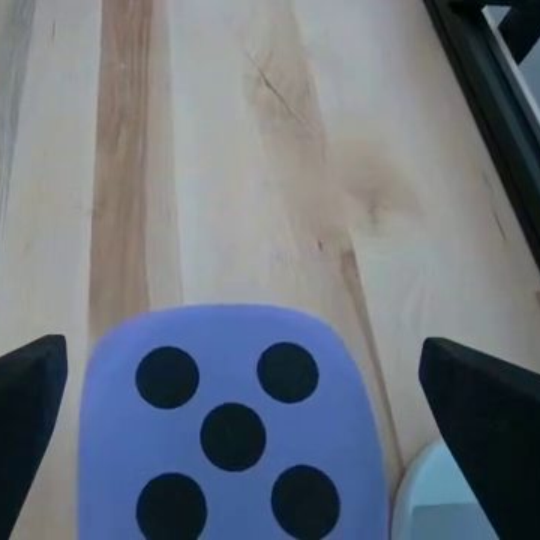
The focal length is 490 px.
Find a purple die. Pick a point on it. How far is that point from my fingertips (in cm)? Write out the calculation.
Where the fingertips would meet: pixel (248, 355), depth ≈ 10.9 cm
Purple die: pixel (231, 443), depth ≈ 12.5 cm
Ahead = object depth − fingertip depth = 12.5 − 10.9 = 1.6 cm
Right of the fingertips ≈ -0.3 cm
Down from the fingertips ≈ 2.5 cm
Total distance = √(ahead² + right² + down²) = √(1.6² + (-0.3)² + 2.5²) = 3.0 cm
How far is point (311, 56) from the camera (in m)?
0.313
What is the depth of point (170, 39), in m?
0.313
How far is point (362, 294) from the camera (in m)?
0.237
